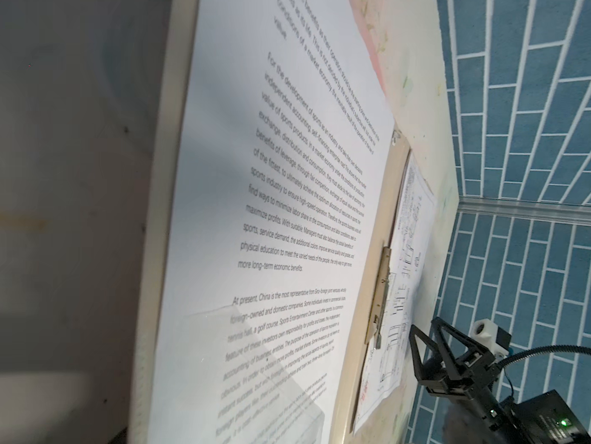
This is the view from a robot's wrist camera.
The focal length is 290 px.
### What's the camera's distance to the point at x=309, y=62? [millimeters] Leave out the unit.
152

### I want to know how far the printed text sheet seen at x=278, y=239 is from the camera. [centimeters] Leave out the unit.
14.7

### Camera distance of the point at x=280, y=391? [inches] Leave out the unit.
6.5

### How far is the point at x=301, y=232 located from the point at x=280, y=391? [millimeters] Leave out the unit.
91

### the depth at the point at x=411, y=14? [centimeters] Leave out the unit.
28.1

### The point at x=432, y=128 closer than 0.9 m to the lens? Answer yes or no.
yes

